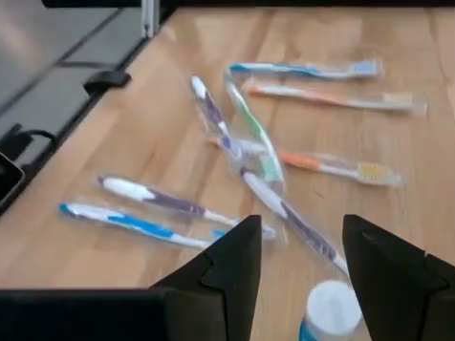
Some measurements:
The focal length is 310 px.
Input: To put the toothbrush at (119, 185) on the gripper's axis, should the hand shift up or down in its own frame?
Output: Move the gripper down.
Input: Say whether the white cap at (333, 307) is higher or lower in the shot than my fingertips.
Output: In the shot, the white cap at (333, 307) appears lower than the fingertips.
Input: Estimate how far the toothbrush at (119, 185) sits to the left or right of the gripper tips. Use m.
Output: 0.152 m left, roughly.
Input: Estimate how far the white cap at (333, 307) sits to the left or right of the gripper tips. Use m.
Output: 0.015 m right, roughly.
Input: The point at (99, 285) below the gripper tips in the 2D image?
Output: Yes.
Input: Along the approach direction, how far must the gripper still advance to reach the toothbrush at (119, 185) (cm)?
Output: The toothbrush at (119, 185) is 16.5 cm ahead.
